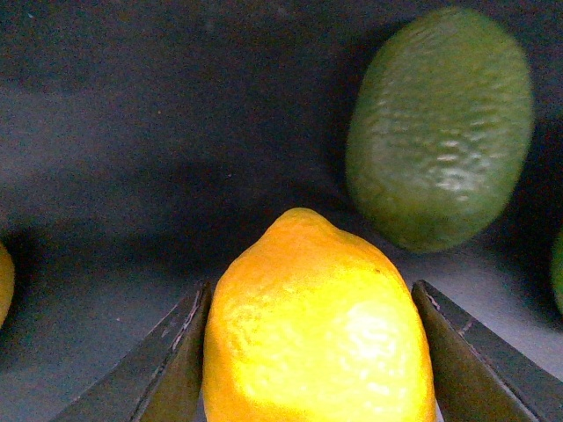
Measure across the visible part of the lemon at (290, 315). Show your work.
True size ~ 5.2 cm
Edge pixels: (208, 315), (418, 315)
Size in the image = 418 - 208 = 210 px
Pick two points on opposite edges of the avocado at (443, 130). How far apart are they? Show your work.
True size ~ 5.6 cm
Edge pixels: (356, 105), (526, 155)
Size in the image = sqrt((526 - 356)**2 + (155 - 105)**2) = 177 px
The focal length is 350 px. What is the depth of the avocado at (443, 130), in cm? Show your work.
Distance from the camera = focal length * true size / size in the image = 350 * 5.6 / 177 = 11.1 cm
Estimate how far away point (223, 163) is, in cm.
15.4
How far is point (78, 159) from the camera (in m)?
0.156
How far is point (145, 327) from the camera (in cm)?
15.0
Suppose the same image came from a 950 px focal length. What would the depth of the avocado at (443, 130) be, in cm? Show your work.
Distance from the camera = focal length * true size / size in the image = 950 * 5.6 / 177 = 30.1 cm
